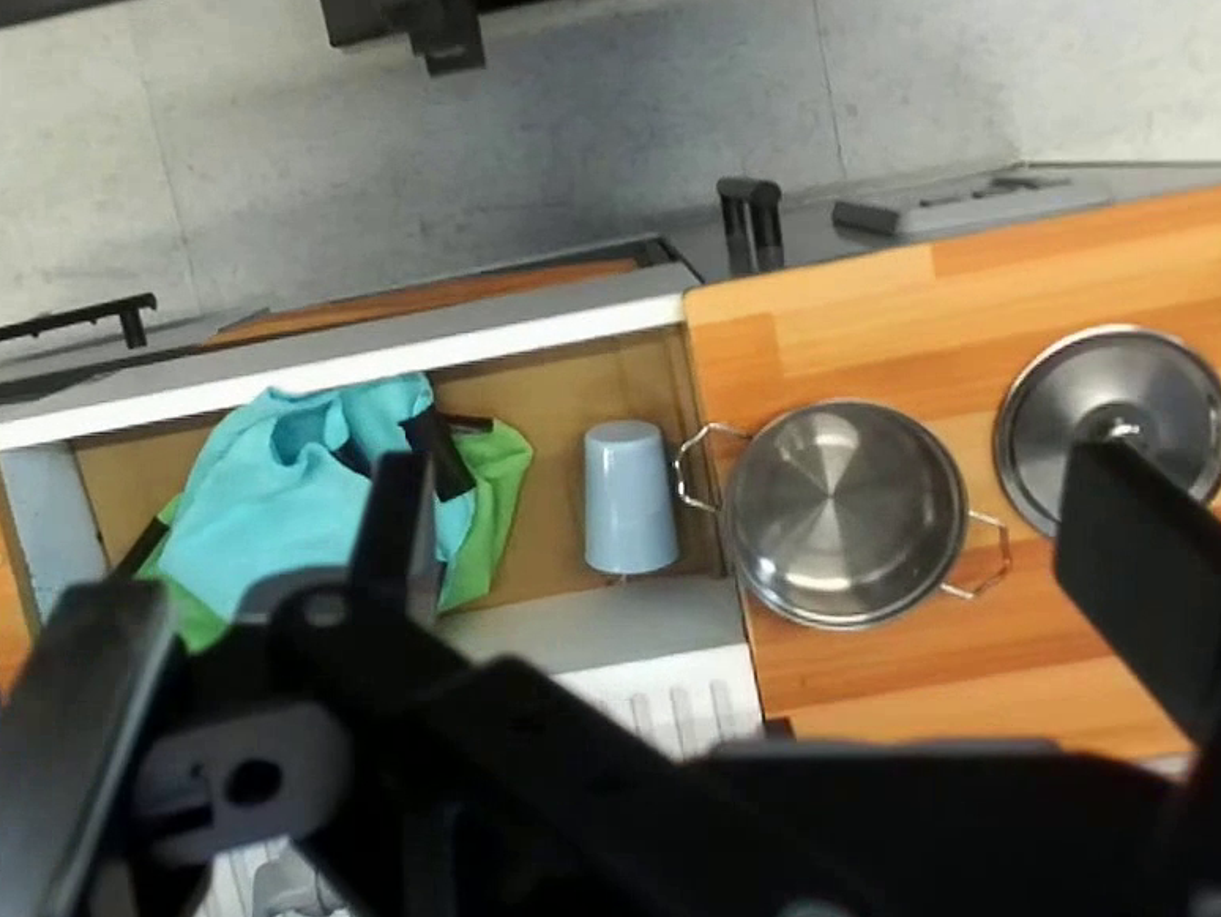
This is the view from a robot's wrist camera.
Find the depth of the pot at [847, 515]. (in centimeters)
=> about 49.3 cm
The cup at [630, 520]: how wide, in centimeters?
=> about 4.2 cm
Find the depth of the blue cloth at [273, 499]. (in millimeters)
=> about 577 mm
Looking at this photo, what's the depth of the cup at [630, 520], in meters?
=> about 0.564 m
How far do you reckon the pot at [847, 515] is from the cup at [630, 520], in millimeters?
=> about 114 mm
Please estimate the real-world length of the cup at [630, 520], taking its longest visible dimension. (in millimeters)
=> about 76 mm
